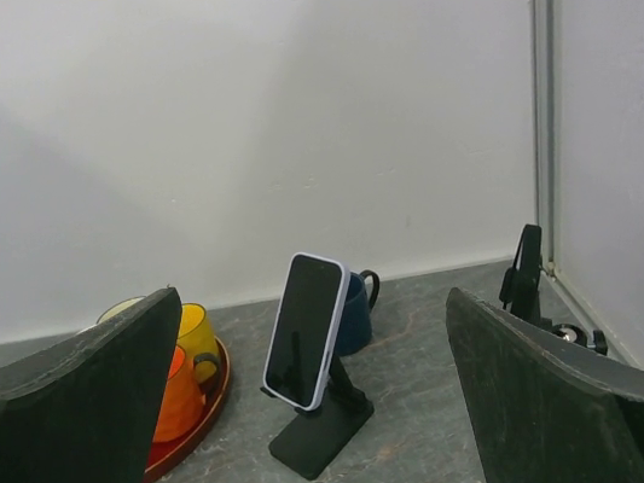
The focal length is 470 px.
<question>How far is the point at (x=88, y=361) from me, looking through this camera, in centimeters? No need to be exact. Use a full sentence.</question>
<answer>The point at (x=88, y=361) appears at a camera distance of 9 cm.</answer>
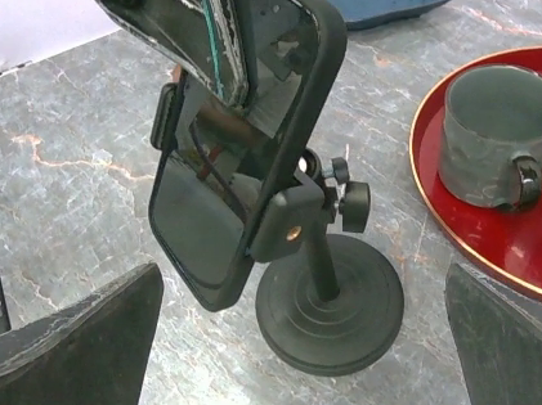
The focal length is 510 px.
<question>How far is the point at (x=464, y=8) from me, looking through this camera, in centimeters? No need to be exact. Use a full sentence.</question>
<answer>The point at (x=464, y=8) appears at a camera distance of 61 cm.</answer>
